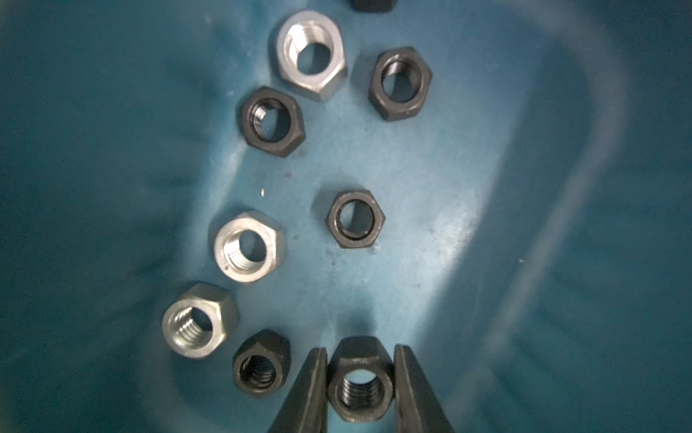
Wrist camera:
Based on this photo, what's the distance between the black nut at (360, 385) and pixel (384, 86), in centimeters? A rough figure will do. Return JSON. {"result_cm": 11}
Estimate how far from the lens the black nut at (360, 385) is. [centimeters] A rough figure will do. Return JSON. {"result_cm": 9}
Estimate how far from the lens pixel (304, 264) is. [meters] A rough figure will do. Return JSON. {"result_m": 0.10}
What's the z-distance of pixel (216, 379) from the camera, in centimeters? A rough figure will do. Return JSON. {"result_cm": 11}
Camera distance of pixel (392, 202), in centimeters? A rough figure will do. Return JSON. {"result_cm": 10}
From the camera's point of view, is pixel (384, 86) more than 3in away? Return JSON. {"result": true}
